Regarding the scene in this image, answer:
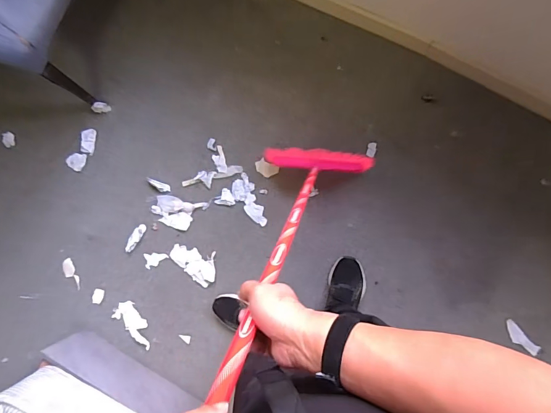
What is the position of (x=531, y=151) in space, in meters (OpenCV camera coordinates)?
(0.818, -0.171, 1.269)

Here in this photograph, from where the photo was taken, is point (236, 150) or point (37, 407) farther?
point (236, 150)

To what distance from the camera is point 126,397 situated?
1131mm

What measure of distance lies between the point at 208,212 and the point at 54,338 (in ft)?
2.499

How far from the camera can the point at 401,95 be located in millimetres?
1295

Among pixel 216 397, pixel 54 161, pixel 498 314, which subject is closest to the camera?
pixel 216 397

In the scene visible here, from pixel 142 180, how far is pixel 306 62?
2.382 ft

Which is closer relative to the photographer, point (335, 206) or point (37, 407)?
point (37, 407)

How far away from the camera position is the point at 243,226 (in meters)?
1.338

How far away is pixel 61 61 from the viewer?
1.423m

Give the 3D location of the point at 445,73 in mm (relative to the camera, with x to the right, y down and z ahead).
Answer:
(544, -428, 1277)

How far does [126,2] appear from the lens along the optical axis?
1.412 m

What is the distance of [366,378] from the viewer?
357 millimetres

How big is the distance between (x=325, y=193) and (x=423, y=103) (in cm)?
43.3

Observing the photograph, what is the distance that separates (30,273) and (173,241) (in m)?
0.598

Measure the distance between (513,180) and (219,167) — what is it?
981 mm

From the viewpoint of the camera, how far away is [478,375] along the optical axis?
0.990 ft

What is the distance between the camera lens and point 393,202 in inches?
51.91

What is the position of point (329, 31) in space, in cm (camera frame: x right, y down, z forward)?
(18.1, -59.4, 133.3)

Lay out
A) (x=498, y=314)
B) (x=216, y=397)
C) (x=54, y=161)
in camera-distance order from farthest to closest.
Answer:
(x=54, y=161) > (x=498, y=314) > (x=216, y=397)

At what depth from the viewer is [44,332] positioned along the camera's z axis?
1.368 meters

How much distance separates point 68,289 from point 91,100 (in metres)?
0.710
